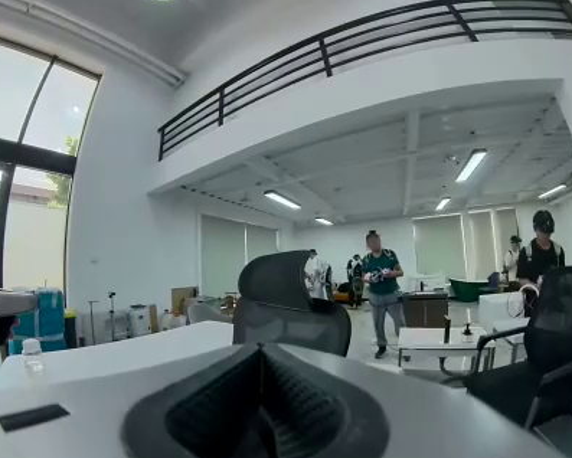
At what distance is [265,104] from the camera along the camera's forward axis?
206.7 centimetres

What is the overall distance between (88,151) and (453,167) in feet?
18.739

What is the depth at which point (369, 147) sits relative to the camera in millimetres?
2727

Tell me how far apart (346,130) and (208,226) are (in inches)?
128.18

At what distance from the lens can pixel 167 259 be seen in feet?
11.168

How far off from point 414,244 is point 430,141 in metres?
3.232

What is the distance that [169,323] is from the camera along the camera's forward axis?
8.881 feet

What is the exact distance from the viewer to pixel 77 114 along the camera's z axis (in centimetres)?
226.4

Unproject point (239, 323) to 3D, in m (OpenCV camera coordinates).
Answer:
(-0.168, 0.352, 0.757)

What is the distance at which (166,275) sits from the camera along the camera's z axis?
3332 millimetres

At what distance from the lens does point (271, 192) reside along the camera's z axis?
3.464 metres

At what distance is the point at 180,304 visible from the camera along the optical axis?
3454 millimetres

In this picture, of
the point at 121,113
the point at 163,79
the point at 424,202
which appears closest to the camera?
the point at 121,113

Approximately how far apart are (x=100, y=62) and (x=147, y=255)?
341.1cm

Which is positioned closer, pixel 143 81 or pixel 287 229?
pixel 143 81

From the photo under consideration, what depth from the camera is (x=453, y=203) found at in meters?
4.630

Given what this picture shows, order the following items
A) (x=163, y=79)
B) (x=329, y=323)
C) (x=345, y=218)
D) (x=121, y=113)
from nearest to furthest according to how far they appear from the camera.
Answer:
(x=329, y=323) → (x=121, y=113) → (x=163, y=79) → (x=345, y=218)

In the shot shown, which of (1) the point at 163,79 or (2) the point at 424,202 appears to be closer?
(1) the point at 163,79

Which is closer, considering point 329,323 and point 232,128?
point 329,323

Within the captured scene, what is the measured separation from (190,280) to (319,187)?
299.1cm

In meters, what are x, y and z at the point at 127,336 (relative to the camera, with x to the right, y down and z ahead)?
(-2.119, 1.455, 2.311)

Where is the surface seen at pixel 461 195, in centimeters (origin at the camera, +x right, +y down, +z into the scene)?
(414.0, -80.9, 441.0)

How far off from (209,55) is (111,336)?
4.660 m
